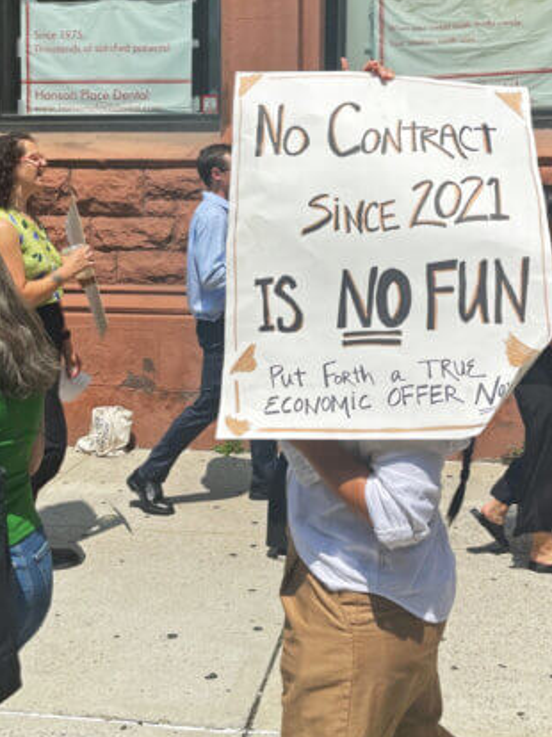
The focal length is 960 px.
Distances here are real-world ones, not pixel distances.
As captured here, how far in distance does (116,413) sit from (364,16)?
3389mm

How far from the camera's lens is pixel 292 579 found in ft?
6.86

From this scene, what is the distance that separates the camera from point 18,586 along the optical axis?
2227 millimetres

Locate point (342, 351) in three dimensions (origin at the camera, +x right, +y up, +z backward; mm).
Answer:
(142, 37, -2031)

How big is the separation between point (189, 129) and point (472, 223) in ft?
17.3

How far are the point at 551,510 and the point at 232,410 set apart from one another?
9.54 feet

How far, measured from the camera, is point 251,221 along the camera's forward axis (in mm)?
2030

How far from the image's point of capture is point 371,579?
1.96 metres

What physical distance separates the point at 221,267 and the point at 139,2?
2.94m

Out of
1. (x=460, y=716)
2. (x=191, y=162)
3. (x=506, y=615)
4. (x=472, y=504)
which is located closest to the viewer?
(x=460, y=716)

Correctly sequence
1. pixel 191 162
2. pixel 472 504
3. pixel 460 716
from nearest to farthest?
pixel 460 716 → pixel 472 504 → pixel 191 162

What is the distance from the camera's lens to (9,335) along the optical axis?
212cm

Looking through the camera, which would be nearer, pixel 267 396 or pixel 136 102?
pixel 267 396

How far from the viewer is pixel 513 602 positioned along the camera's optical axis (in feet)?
14.1

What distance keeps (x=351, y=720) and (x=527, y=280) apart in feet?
3.12

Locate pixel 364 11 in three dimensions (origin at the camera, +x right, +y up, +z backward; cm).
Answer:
(65, 264, -685)

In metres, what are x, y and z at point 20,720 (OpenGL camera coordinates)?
(-0.88, -1.20, -3.45)

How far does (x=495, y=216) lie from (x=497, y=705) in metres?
2.13

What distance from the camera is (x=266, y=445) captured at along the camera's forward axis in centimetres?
523

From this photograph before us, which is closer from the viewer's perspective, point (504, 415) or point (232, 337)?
point (232, 337)

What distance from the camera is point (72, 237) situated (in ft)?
14.5

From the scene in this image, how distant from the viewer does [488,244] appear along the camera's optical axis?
2.01m

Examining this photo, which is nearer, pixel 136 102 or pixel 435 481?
pixel 435 481
